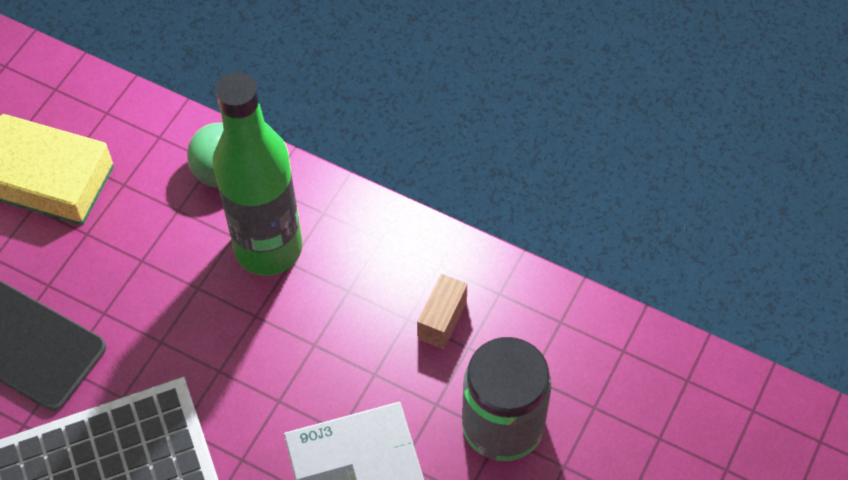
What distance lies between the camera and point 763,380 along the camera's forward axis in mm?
1183

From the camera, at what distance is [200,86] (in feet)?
7.604

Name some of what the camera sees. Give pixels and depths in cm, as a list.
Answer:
- sponge (51, 170): 124.7 cm
- jar (505, 398): 106.9 cm

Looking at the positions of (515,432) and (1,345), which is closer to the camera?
(515,432)

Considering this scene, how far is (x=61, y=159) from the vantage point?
4.110 ft

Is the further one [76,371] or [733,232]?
[733,232]

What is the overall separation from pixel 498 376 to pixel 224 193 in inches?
10.33

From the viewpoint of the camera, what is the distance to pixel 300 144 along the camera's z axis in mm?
2260

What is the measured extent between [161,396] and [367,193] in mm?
260

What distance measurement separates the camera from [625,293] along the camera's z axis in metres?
2.123

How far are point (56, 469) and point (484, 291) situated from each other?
0.380 metres

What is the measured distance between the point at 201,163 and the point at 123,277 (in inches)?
4.68

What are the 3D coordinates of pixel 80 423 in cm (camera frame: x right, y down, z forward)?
(-27.5, 14.7, 115.1)

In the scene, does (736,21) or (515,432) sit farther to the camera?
(736,21)

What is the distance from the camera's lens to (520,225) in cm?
218.3

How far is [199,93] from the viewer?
2.311 meters

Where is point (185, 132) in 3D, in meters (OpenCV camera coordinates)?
(-0.218, -0.098, 1.312)

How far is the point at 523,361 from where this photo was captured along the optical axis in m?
1.084
